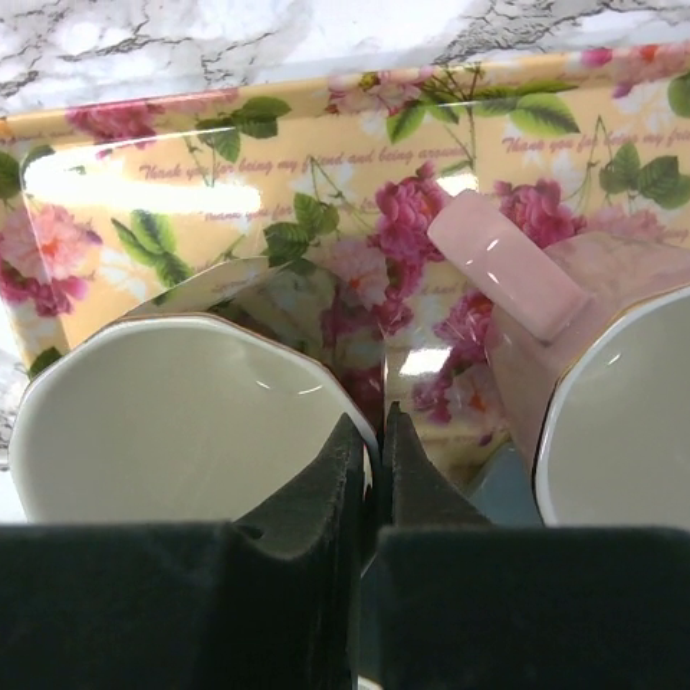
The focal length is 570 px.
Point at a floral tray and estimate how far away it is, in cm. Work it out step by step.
Position in the image: (108, 201)
Opposite edges: (379, 73), (414, 414)
Apparent size = sqrt((414 - 379)^2 + (414 - 73)^2) = 343 px
Physical size: about 13.3 cm
Depth = focal length * physical size / apparent size = 570 * 13.3 / 343 = 22.1 cm
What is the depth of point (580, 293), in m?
0.123
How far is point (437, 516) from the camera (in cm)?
8.0
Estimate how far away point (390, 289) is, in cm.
22.5
